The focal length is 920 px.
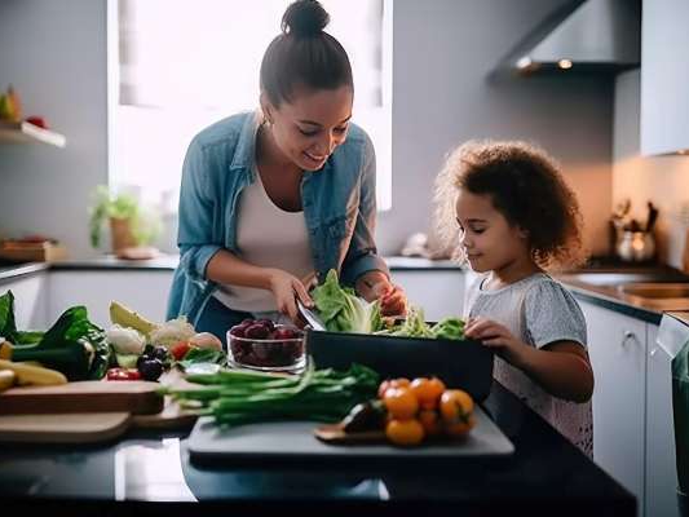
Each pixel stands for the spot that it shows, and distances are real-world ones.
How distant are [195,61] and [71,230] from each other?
0.98 meters

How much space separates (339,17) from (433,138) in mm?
726

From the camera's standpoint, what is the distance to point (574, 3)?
3.72 metres

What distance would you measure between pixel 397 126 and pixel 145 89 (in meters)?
1.19

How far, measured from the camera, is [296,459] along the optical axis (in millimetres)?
1006

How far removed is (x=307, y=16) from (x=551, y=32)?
1962 mm

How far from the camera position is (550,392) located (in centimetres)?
145

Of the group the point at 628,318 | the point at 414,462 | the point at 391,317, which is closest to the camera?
the point at 414,462

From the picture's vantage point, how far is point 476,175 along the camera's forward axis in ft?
5.73

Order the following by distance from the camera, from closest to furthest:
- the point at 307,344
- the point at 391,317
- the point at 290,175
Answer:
the point at 307,344 → the point at 391,317 → the point at 290,175

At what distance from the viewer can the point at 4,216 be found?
165 inches

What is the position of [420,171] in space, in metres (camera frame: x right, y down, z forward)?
(0.36, -0.41, 4.33)

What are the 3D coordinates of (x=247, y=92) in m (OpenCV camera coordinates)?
(-0.46, -0.78, 4.33)

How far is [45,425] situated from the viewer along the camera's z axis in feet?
3.69

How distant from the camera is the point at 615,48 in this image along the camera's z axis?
11.4 ft

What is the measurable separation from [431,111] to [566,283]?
4.80ft

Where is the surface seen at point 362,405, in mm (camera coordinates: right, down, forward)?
(21, 170, 1061)

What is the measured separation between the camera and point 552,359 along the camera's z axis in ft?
4.69

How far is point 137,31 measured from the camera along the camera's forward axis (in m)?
4.26

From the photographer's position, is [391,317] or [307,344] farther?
[391,317]

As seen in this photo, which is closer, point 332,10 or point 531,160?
point 531,160

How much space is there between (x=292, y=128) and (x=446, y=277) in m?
2.15

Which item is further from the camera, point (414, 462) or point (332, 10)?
point (332, 10)
